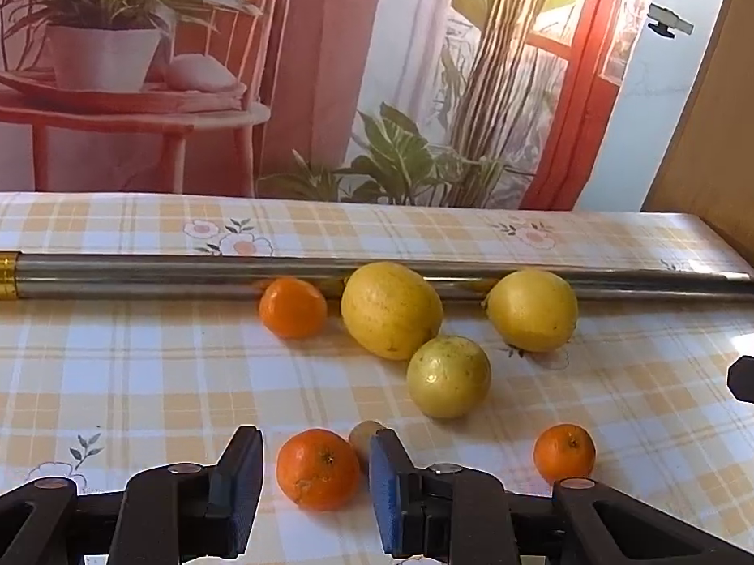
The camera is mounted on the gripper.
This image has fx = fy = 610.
I'd like to know the width of the yellow citrus fruit at (393,310). (in millimeters)
Approx. 57 mm
